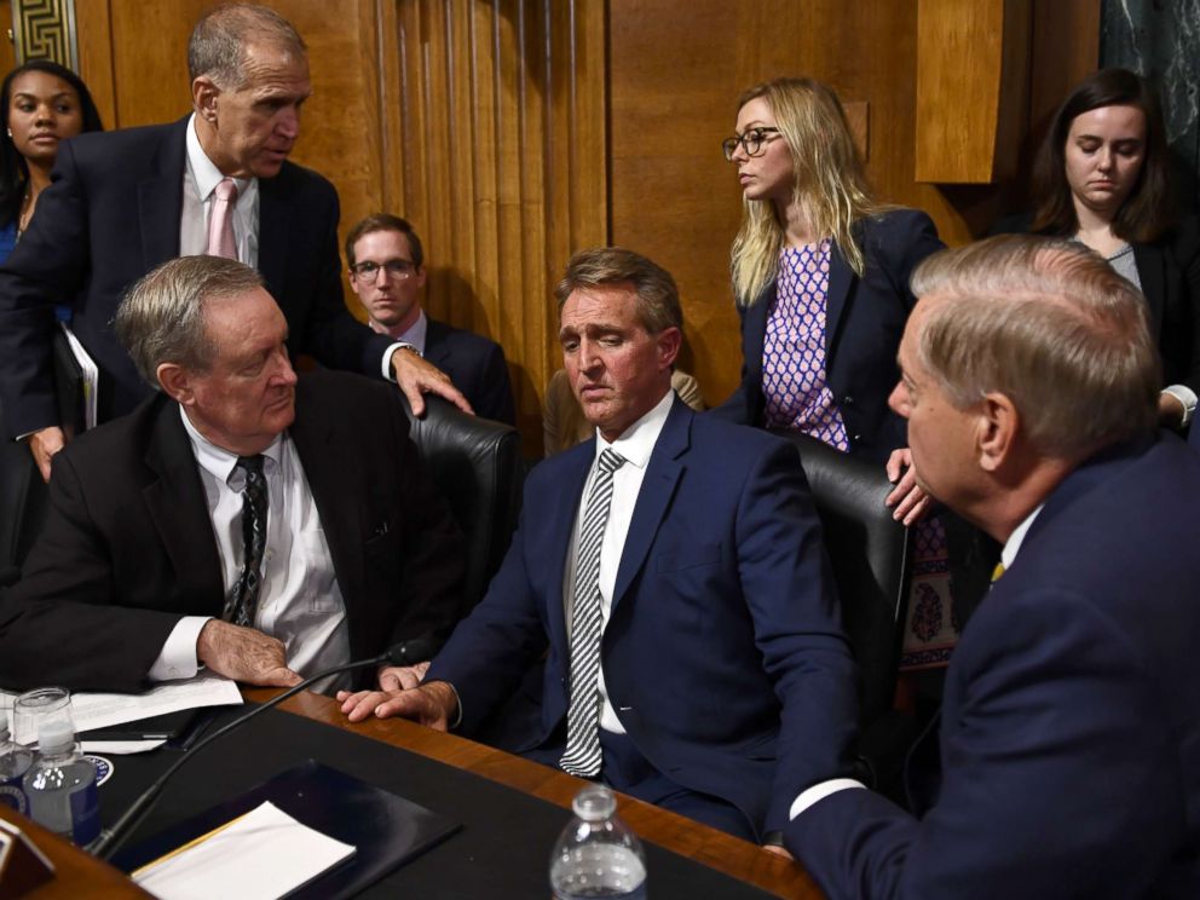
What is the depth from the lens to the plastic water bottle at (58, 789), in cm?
135.3
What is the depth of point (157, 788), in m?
1.274
